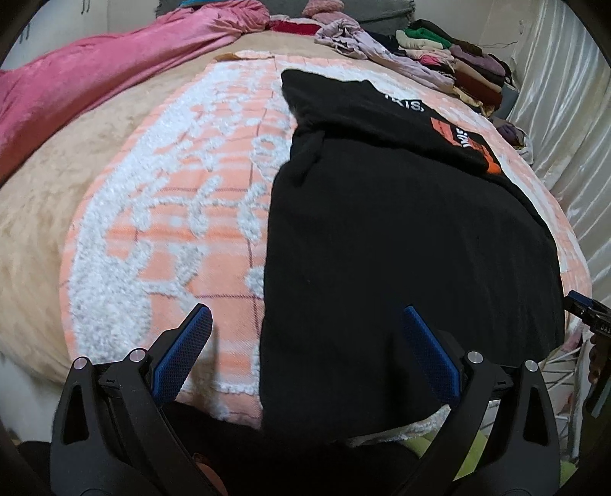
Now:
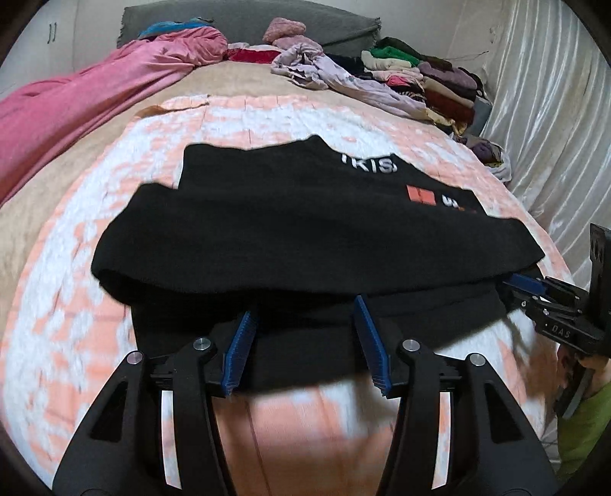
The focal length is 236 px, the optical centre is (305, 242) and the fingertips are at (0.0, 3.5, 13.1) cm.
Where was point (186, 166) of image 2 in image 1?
[286, 80]
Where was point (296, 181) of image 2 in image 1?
[360, 96]
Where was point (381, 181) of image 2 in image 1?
[412, 112]
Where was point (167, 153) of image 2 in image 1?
[257, 79]
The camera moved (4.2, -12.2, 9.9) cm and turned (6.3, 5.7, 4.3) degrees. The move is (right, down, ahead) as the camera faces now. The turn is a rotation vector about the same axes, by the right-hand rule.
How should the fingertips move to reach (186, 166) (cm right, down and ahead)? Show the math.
In image 1: (286, 80)
Lens distortion: too large to triangulate
Depth by eye ~ 19.1 cm
Right of the camera ~ -11.1 cm
Down from the camera ~ -7.1 cm
From the fingertips = (right, down, depth) - fingertips = (-11.1, -7.1, 19.1) - (0.0, 3.5, 13.1) = (-11.1, -10.6, 6.0) cm
Would the fingertips close on that exact spot? no
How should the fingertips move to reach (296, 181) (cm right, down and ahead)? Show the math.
In image 1: (360, 96)
Lens distortion: too large to triangulate
Depth by eye ~ 20.6 cm
Right of the camera ~ -0.7 cm
Down from the camera ~ -5.5 cm
From the fingertips = (right, down, depth) - fingertips = (-0.7, -5.5, 20.6) - (0.0, 3.5, 13.1) = (-0.7, -9.0, 7.5) cm
Would the fingertips close on that exact spot? no
